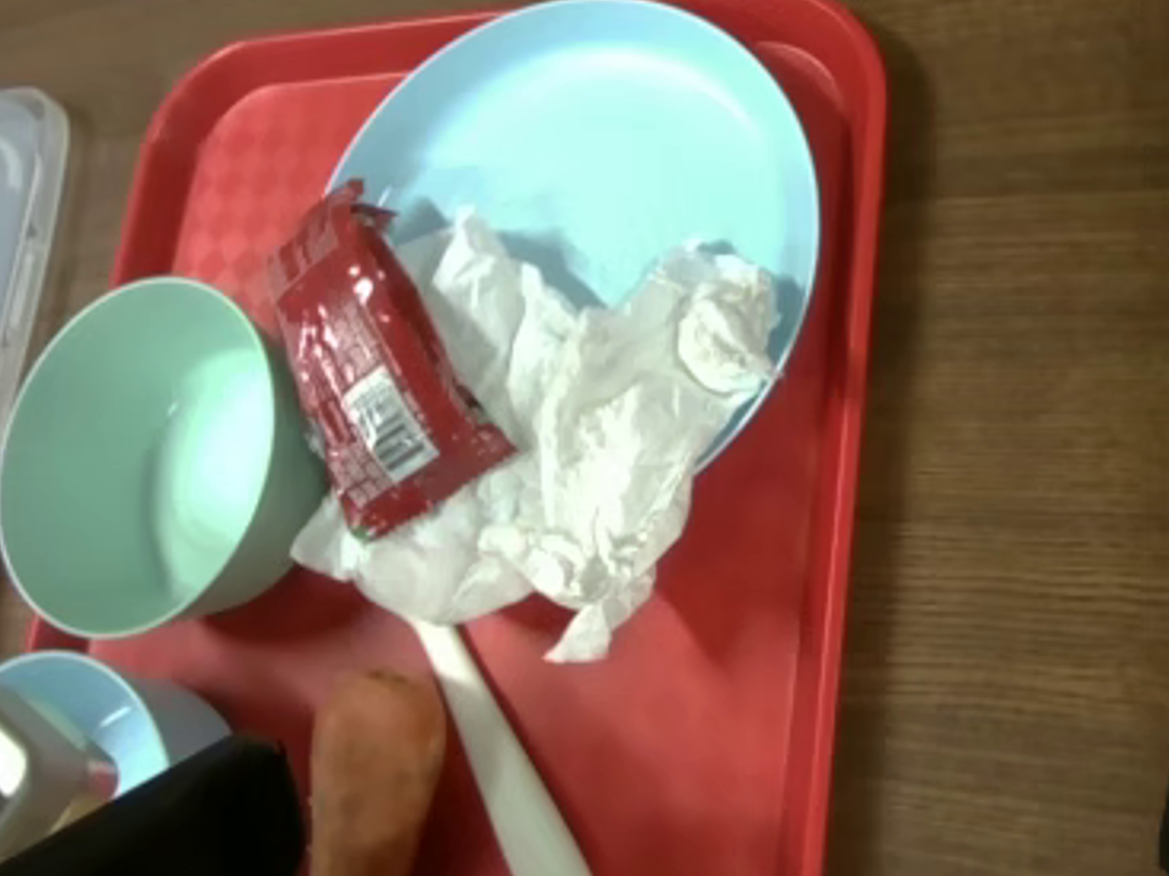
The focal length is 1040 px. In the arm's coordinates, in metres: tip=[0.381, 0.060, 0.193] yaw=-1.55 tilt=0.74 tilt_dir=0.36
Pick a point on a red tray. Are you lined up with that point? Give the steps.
Red tray: at (680, 731)
Going straight down, the gripper lands at: (940, 717)
Error right in the image ~ -0.075 m
Error up in the image ~ -0.005 m
Image right, in the arm's axes = (cos(yaw), sin(yaw)) = (cos(-1.55), sin(-1.55)) = (0.021, -1.000)
Image up, in the arm's axes = (-sin(yaw), cos(yaw)) = (1.000, 0.021)
Move = error right * image right + error up * image up = -0.075 * (0.021, -1.000) + (-0.005) * (1.000, 0.021) = (-0.007, 0.075) m
New position = tip + move = (0.381, 0.060) + (-0.007, 0.075) = (0.374, 0.135) m
Distance to move = sqrt((-0.007)**2 + 0.075**2) = 0.075 m
Lined up (within 0.02 m)? 0.075 >= 0.02, so no
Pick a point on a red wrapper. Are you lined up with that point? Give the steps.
Red wrapper: at (409, 438)
Going straight down, the gripper lands at: (940, 717)
Error right in the image ~ -0.149 m
Error up in the image ~ 0.078 m
Image right, in the arm's axes = (cos(yaw), sin(yaw)) = (cos(-1.55), sin(-1.55)) = (0.021, -1.000)
Image up, in the arm's axes = (-sin(yaw), cos(yaw)) = (1.000, 0.021)
Move = error right * image right + error up * image up = -0.149 * (0.021, -1.000) + 0.078 * (1.000, 0.021) = (0.075, 0.151) m
New position = tip + move = (0.381, 0.060) + (0.075, 0.151) = (0.456, 0.211) m
Distance to move = sqrt(0.075**2 + 0.151**2) = 0.169 m
Lined up (within 0.02 m)? 0.169 >= 0.02, so no
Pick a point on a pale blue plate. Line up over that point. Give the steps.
Pale blue plate: at (594, 122)
Going straight down, the gripper lands at: (940, 717)
Error right in the image ~ -0.108 m
Error up in the image ~ 0.195 m
Image right, in the arm's axes = (cos(yaw), sin(yaw)) = (cos(-1.55), sin(-1.55)) = (0.021, -1.000)
Image up, in the arm's axes = (-sin(yaw), cos(yaw)) = (1.000, 0.021)
Move = error right * image right + error up * image up = -0.108 * (0.021, -1.000) + 0.195 * (1.000, 0.021) = (0.193, 0.112) m
New position = tip + move = (0.381, 0.060) + (0.193, 0.112) = (0.574, 0.172) m
Distance to move = sqrt(0.193**2 + 0.112**2) = 0.223 m
Lined up before moving (within 0.02 m)? 0.223 >= 0.02, so no
